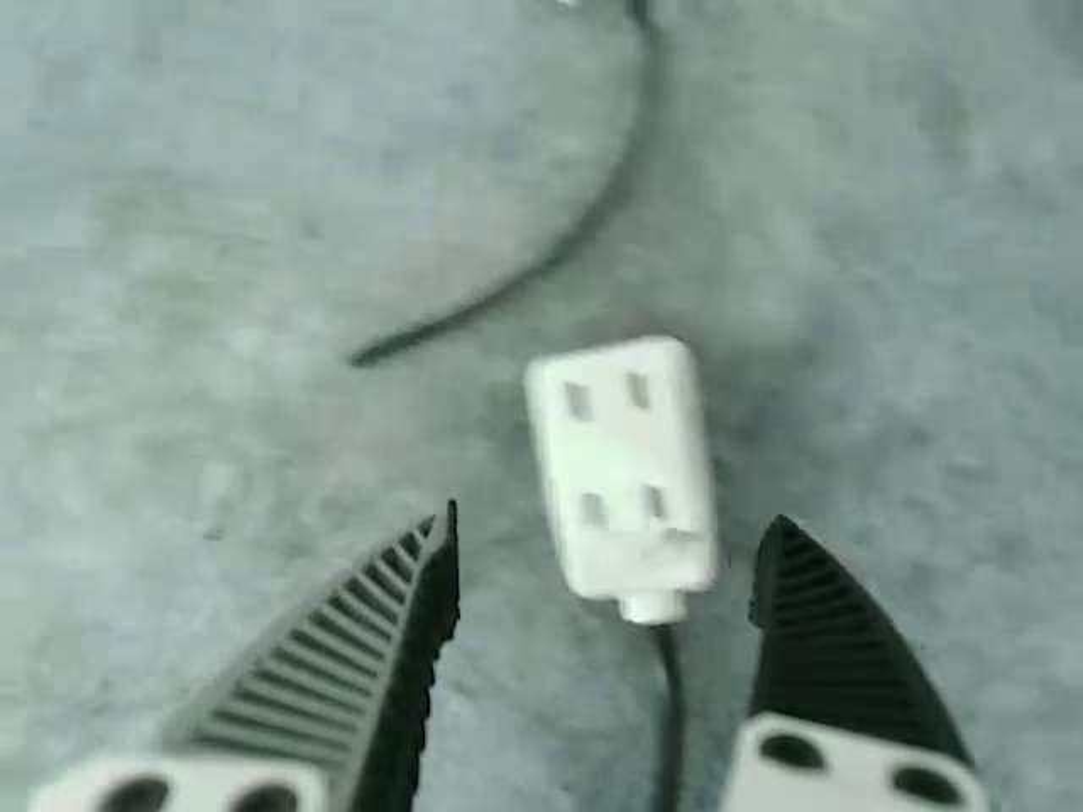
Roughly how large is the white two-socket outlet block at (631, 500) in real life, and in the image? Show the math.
Real span ≈ 5.4 cm
Endpoints: (605, 348), (653, 623)
Apparent span = sqrt((653 - 605)^2 + (623 - 348)^2) = 279 px
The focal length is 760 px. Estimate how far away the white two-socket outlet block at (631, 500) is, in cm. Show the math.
Distance from the camera = focal length * real span / apparent span = 760 * 5.4 / 279 = 14.7 cm
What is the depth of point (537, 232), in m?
0.18
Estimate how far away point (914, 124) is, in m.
0.16
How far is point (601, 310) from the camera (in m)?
0.17
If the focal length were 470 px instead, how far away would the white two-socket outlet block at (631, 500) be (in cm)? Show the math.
Distance from the camera = focal length * real span / apparent span = 470 * 5.4 / 279 = 9.1 cm
